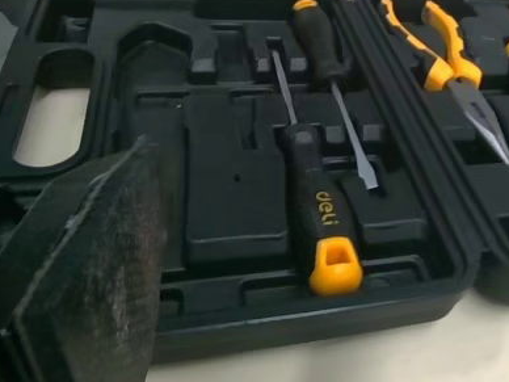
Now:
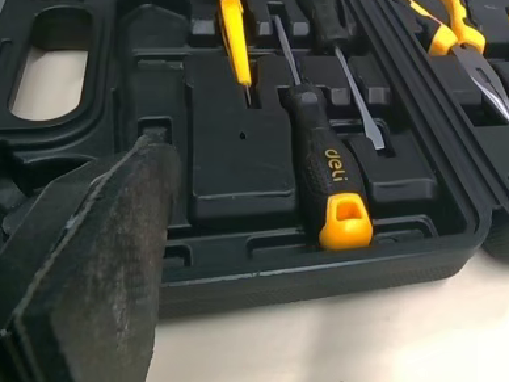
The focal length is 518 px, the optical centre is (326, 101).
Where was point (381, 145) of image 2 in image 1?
[373, 184]
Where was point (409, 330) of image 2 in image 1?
[399, 374]
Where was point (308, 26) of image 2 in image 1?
[306, 62]
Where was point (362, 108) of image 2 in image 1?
[356, 146]
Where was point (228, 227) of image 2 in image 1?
[222, 271]
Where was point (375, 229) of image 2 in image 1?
[367, 270]
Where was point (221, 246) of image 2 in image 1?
[214, 290]
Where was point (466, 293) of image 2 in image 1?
[457, 335]
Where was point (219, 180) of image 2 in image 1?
[213, 224]
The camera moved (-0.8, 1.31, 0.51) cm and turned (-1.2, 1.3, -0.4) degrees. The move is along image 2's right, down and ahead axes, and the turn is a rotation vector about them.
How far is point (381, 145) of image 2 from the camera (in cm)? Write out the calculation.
Same point in image 1: (373, 184)
Lens distortion: small
With the camera's turn undone = (373, 184) rotated by (1.2, -1.3, 0.4) degrees = (361, 173)
Parallax in y = 173 - 145 = 28 px
Pixels from centre = 173 - 101 = 72 px
Depth = (focal length × move down - pixels from centre × move ahead) / parallax = (518 × 1.31 - 72 × 0.51) / 28 = (678.58 - 36.72) / 28 = 641.86 / 28 = 22.9 cm
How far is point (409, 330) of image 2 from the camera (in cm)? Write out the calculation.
Same point in image 1: (399, 374)
Lens distortion: small
With the camera's turn undone = (399, 374) rotated by (1.2, -1.3, 0.4) degrees = (384, 360)
Parallax in y = 360 - 330 = 30 px
Pixels from centre = 360 - 101 = 259 px
Depth = (focal length × move down - pixels from centre × move ahead) / parallax = (518 × 1.31 - 259 × 0.51) / 30 = (678.58 - 132.09) / 30 = 546.49 / 30 = 18.2 cm
